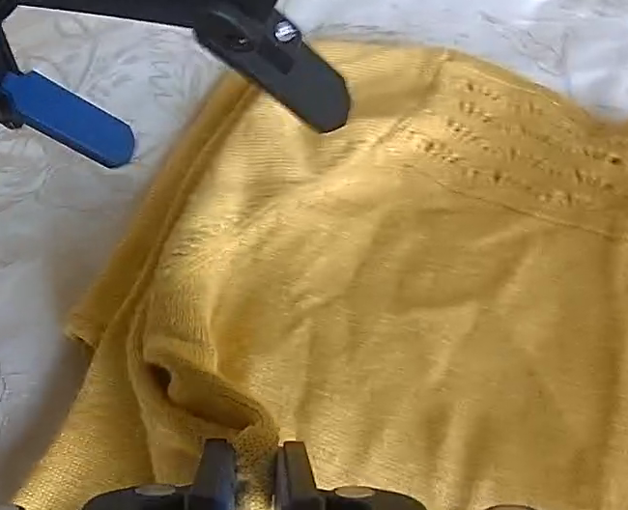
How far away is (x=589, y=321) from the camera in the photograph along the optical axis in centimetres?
19.8

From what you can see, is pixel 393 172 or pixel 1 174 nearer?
pixel 393 172

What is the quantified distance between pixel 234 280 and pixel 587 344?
0.362ft

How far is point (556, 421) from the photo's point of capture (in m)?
0.184

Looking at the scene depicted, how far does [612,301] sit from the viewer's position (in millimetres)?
197

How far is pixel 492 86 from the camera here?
0.277m

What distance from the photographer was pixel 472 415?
0.627 ft

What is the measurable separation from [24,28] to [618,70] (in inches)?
11.86

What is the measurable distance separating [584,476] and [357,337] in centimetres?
7.7

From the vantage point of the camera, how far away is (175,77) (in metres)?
0.313

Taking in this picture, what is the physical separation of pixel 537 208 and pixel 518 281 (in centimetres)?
3.0

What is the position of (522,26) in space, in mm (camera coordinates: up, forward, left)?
(106, 311, -97)

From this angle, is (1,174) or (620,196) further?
(1,174)

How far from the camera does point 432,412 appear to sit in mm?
193

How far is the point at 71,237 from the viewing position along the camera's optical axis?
268mm

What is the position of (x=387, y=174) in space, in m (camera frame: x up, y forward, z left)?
(0.028, 0.251, -0.026)

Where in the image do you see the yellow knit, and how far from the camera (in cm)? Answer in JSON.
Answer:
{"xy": [443, 289], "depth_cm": 21.9}

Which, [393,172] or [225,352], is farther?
[393,172]
